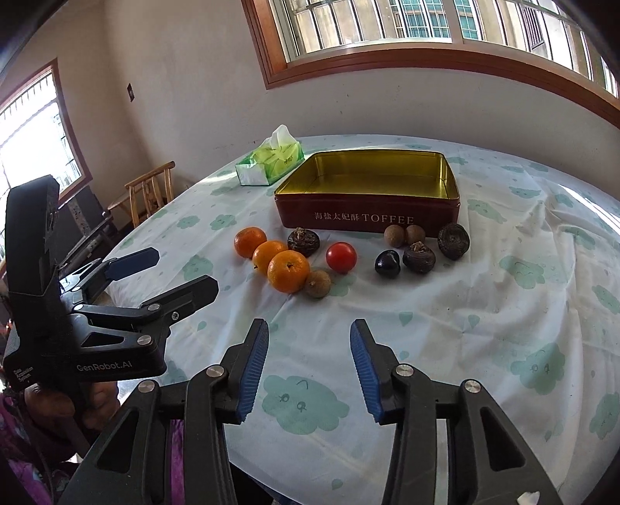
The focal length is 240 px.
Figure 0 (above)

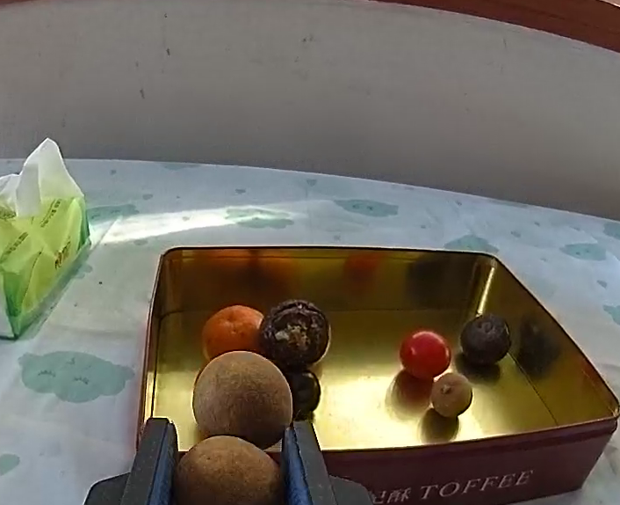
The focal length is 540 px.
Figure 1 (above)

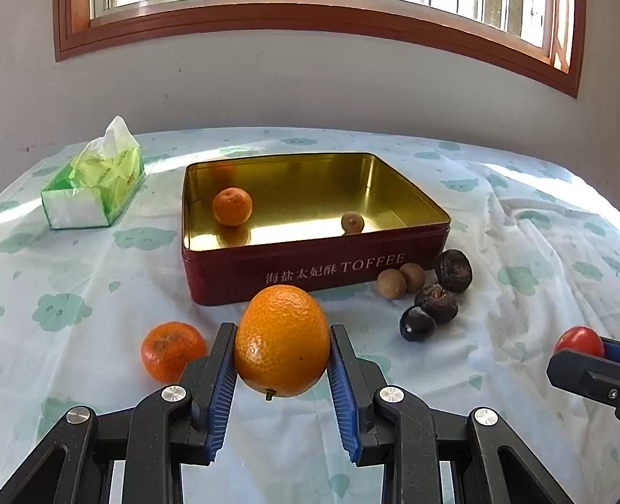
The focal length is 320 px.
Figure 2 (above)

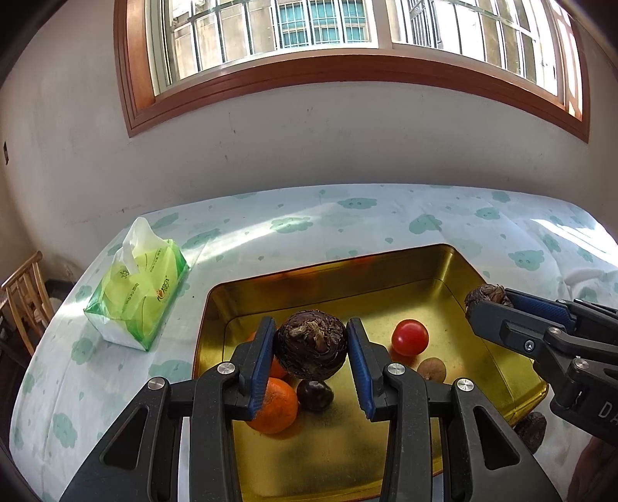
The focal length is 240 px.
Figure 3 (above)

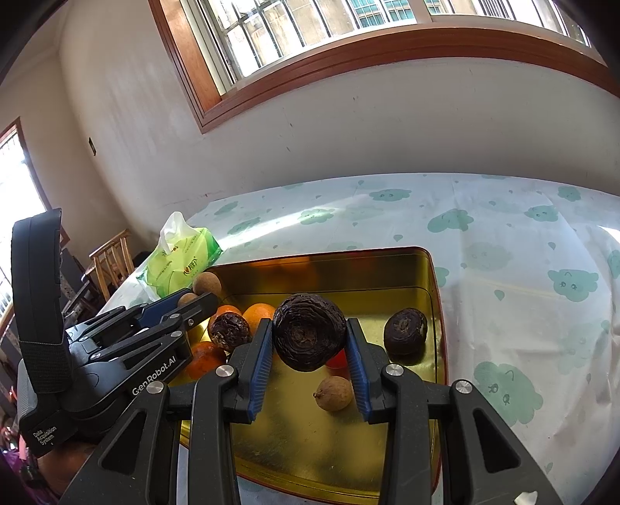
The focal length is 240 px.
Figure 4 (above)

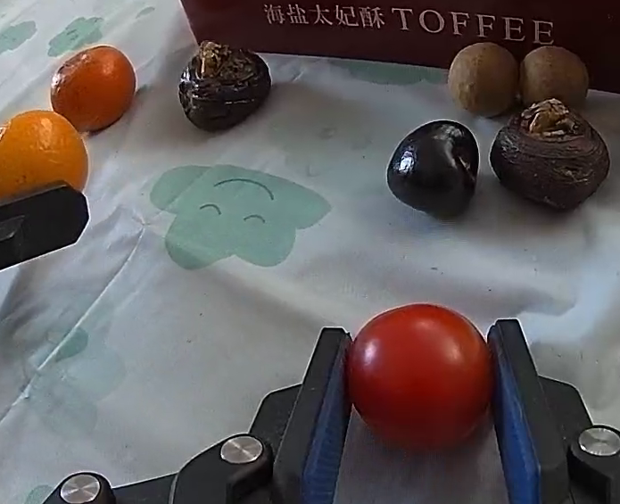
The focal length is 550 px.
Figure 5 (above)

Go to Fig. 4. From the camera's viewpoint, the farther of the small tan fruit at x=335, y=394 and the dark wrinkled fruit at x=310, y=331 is the small tan fruit.
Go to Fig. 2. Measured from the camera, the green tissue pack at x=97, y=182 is 297 millimeters away.
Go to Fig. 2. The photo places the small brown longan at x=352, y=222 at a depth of 321 millimeters.
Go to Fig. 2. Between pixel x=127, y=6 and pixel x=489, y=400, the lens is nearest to pixel x=489, y=400.
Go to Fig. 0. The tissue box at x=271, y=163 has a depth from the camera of 445 millimeters.
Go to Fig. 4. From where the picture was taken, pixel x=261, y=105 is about 547 millimeters away.
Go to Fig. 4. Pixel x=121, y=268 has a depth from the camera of 964 millimeters.
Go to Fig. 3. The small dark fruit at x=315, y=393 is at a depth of 146 millimeters.
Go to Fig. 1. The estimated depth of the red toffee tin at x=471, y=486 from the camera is 223 millimeters.
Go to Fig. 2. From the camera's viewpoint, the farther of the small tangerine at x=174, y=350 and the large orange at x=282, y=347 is the small tangerine.
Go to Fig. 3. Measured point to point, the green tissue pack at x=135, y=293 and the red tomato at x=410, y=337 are 265 millimeters apart.
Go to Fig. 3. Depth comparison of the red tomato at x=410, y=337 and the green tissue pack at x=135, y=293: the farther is the green tissue pack.
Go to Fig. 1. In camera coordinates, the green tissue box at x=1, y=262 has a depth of 298 millimeters.
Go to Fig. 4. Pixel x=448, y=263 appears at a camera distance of 210 millimeters.
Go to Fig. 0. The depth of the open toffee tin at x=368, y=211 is 267 millimeters.
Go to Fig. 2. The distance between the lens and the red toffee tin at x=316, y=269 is 253 millimeters.
